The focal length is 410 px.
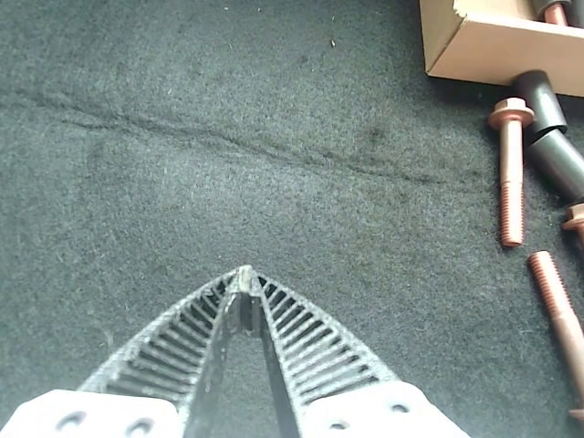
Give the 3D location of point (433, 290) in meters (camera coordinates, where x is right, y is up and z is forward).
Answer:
(0.064, -0.033, 0.177)

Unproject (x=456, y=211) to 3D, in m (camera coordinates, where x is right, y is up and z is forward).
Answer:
(0.080, 0.001, 0.193)

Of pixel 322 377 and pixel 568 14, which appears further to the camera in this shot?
pixel 568 14

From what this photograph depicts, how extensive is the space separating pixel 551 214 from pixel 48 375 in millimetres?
220

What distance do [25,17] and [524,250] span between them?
0.254 m

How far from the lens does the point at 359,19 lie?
0.225 m

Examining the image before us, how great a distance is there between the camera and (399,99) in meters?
0.210

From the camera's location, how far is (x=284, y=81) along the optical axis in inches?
7.94

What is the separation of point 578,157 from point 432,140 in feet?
0.207

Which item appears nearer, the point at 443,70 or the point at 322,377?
the point at 322,377

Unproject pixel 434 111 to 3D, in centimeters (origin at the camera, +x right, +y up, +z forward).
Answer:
(7.7, 5.2, 21.1)

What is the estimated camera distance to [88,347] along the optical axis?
149 mm

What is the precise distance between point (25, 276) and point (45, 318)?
18mm

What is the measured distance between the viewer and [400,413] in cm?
7.5

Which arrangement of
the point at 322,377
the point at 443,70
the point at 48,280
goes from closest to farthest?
the point at 322,377 < the point at 48,280 < the point at 443,70

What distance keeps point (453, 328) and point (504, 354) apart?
2.4cm

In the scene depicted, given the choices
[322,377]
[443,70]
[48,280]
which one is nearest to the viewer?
[322,377]

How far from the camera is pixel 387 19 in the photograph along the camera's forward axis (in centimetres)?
22.8

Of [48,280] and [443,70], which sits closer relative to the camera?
[48,280]

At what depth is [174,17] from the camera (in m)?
0.204

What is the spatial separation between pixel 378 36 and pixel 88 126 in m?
0.152

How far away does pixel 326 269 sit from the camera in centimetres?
17.2

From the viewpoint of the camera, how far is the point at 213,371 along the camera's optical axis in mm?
100
